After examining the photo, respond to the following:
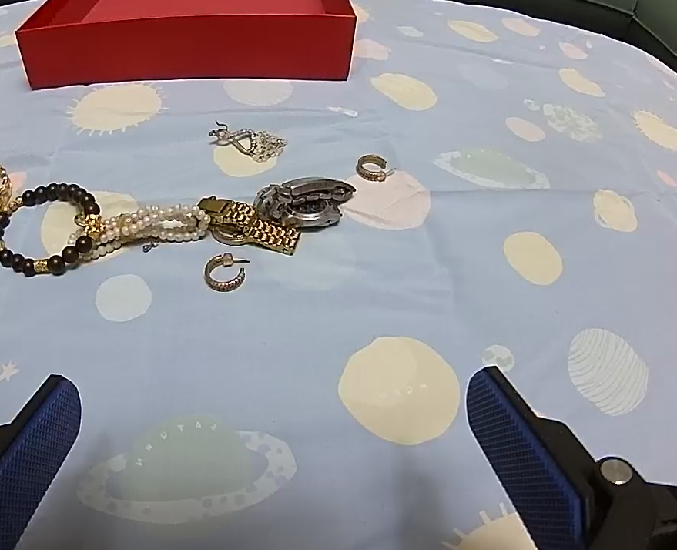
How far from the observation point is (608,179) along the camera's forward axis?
0.935ft

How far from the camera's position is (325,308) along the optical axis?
197 mm

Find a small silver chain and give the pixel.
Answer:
(249, 141)

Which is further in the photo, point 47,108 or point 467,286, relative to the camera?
point 47,108

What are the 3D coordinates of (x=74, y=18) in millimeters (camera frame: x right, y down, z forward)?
(-232, -229, 331)

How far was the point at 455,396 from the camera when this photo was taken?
0.178 metres

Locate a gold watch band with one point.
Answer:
(256, 219)

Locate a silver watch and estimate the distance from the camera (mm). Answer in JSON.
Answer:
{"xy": [306, 200], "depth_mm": 223}

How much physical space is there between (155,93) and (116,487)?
0.246 meters

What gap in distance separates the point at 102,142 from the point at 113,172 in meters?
0.031

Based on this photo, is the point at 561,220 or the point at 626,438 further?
the point at 561,220

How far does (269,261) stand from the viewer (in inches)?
8.18

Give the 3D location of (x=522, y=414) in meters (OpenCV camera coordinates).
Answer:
(0.040, 0.030, 0.094)

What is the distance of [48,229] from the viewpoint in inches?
7.90

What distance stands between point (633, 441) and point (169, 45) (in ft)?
1.134

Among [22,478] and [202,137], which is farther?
[202,137]

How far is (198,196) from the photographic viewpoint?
0.740 feet

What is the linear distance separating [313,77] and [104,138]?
148mm

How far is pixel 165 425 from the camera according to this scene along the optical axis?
6.13 inches

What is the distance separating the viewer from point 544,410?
0.178 meters

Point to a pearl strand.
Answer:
(153, 226)
